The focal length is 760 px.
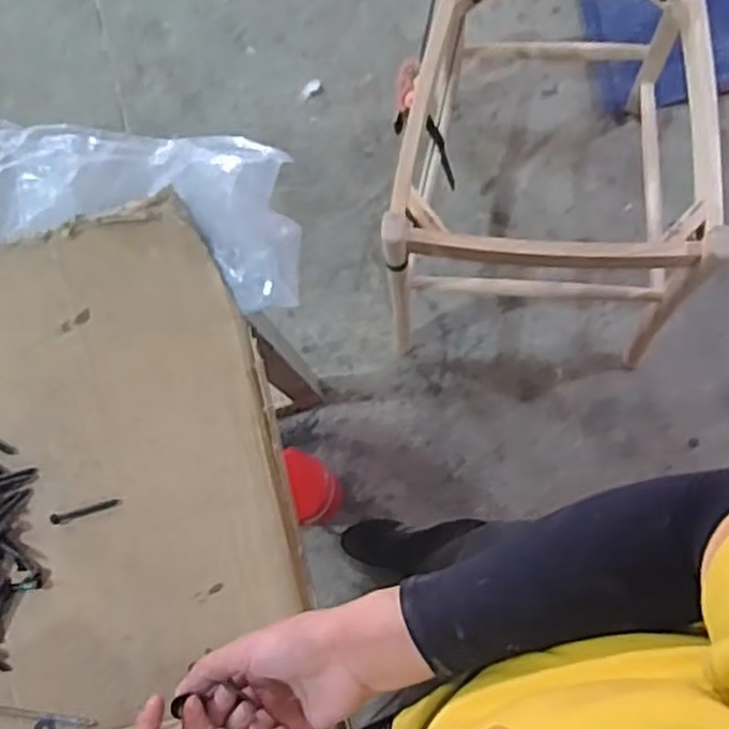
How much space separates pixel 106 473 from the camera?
67.2cm

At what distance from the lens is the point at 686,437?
4.630 ft

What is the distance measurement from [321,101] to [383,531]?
2.833 ft

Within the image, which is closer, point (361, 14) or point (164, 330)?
point (164, 330)

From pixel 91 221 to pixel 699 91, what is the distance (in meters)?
0.88

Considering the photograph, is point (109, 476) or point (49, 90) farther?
point (49, 90)

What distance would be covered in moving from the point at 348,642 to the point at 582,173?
4.258 ft

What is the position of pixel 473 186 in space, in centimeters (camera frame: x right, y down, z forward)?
(20.4, -32.0, 153.2)

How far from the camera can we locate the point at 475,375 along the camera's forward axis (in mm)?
1466

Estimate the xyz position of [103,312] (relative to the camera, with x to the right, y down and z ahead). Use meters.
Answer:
(-0.236, -0.042, 0.696)

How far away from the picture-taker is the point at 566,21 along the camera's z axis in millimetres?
1636

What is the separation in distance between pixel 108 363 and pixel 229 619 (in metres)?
0.25

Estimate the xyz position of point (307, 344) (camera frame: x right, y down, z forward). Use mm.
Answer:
(-112, -28, 1505)

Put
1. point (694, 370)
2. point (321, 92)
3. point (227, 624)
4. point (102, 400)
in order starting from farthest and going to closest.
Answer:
point (321, 92), point (694, 370), point (102, 400), point (227, 624)

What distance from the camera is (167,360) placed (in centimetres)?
68.2

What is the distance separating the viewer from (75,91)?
1.67 m

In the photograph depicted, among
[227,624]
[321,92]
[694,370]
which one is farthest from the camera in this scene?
[321,92]

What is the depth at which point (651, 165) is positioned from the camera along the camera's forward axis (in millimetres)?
1365

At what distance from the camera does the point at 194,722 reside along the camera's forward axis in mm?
445

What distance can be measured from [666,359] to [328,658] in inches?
45.30

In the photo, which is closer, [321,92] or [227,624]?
[227,624]

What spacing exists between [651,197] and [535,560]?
42.96 inches

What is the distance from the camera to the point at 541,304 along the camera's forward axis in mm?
1470
